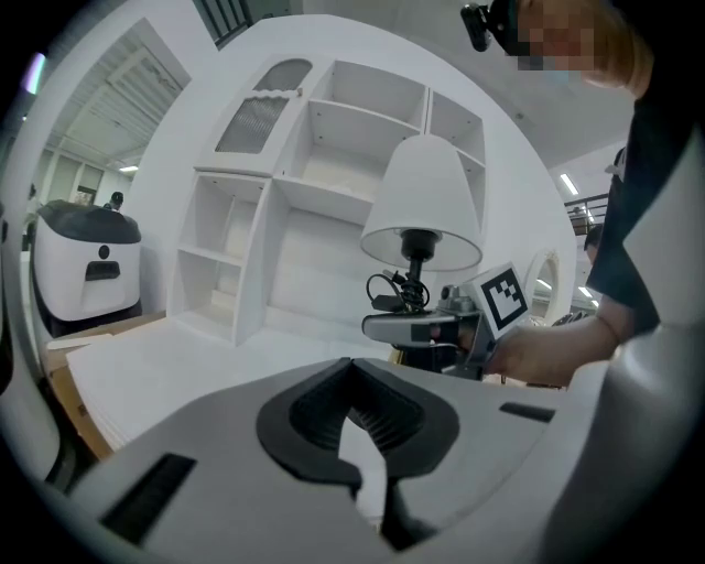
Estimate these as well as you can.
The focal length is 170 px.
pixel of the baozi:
No baozi visible.
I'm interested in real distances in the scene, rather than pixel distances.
straight-line distance the point at column 418, row 158 to the point at column 456, row 213:
8.8 cm.
